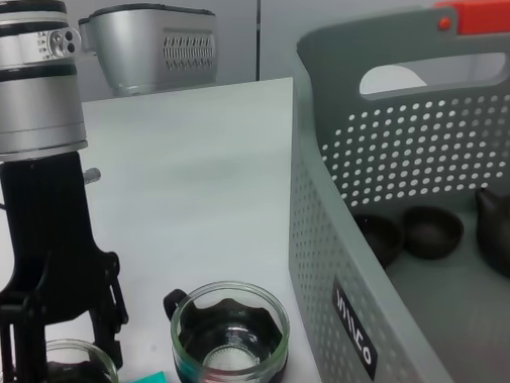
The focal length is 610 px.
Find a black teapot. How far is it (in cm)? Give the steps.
Pixel: (503, 216)
Edges: (503, 197), (503, 274)
Size in the image = 274 - 197 = 77 px
True size ≈ 5.9 cm
Distance = focal length · true size / size in the image = 610 · 5.9 / 77 = 46.7 cm
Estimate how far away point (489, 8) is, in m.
0.432
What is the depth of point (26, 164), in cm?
33.0
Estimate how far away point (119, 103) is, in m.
0.714
